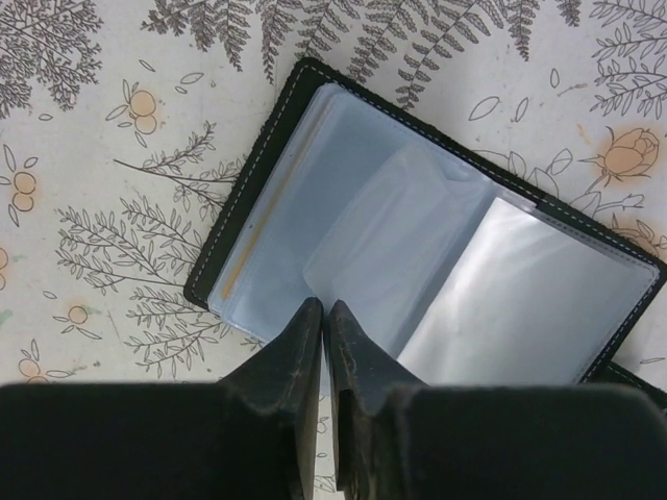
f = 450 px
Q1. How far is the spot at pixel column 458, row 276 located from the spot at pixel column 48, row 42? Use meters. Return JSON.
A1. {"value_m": 0.178}

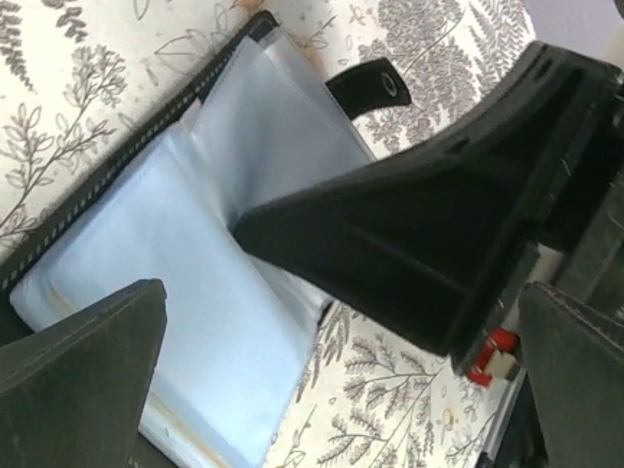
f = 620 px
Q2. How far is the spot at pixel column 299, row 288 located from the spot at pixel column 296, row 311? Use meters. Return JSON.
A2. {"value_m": 0.010}

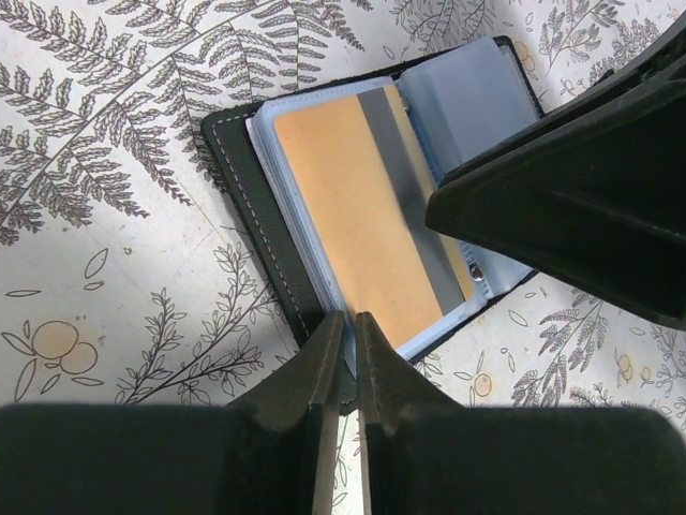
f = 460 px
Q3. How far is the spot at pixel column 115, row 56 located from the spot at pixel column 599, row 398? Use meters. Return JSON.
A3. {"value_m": 0.243}

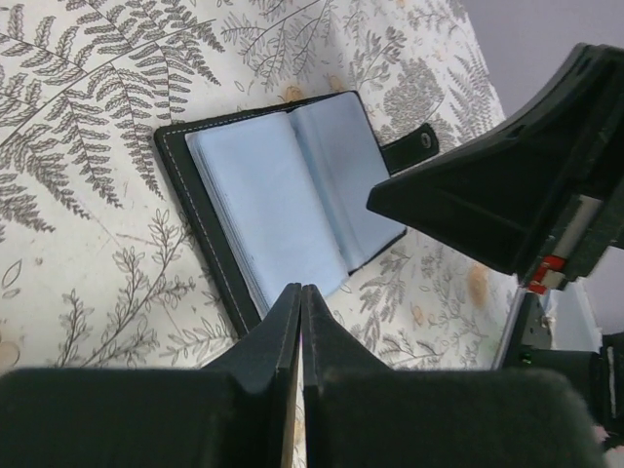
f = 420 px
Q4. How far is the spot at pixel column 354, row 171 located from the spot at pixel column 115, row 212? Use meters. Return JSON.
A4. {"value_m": 0.138}

